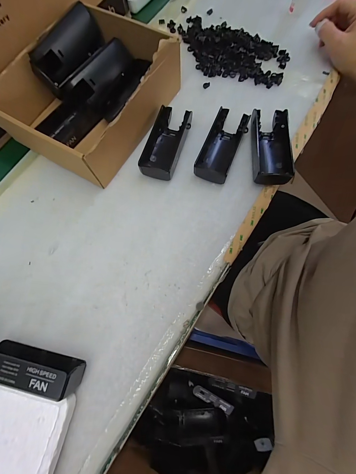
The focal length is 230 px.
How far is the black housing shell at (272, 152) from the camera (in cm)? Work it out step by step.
Opposite edges: (277, 110), (280, 185)
True span ≈ 10.1 cm
Span in pixels = sqrt((280 - 277)^2 + (185 - 110)^2) = 75 px
Distance = focal length * true span / span in pixels = 230 * 10.1 / 75 = 31.0 cm
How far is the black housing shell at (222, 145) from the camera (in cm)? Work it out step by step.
Opposite edges: (244, 114), (213, 183)
True span ≈ 10.4 cm
Span in pixels = sqrt((244 - 213)^2 + (183 - 114)^2) = 76 px
Distance = focal length * true span / span in pixels = 230 * 10.4 / 76 = 31.5 cm
